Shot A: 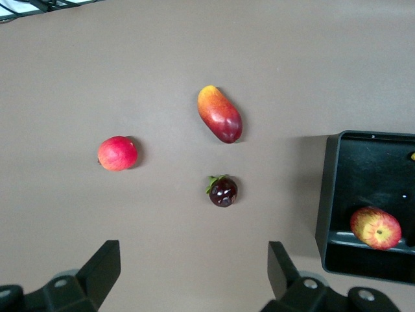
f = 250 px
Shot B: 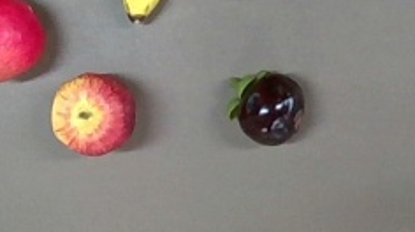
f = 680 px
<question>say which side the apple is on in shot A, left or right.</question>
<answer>right</answer>
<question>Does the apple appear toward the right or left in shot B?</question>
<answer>left</answer>
